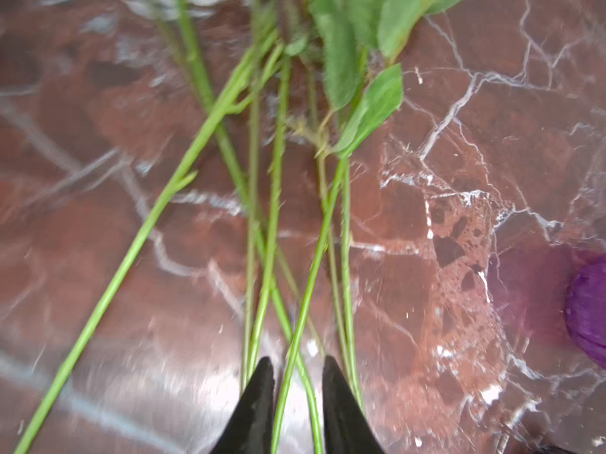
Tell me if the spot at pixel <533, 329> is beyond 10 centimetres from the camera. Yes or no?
Yes
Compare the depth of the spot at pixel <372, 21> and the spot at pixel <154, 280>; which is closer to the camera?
The spot at pixel <372, 21>
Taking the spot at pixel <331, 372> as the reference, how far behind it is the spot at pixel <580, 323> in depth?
14.8 centimetres
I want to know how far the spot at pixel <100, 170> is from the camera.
14.4 centimetres
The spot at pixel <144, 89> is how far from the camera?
14.8 centimetres
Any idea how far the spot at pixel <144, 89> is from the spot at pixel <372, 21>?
13.1 centimetres
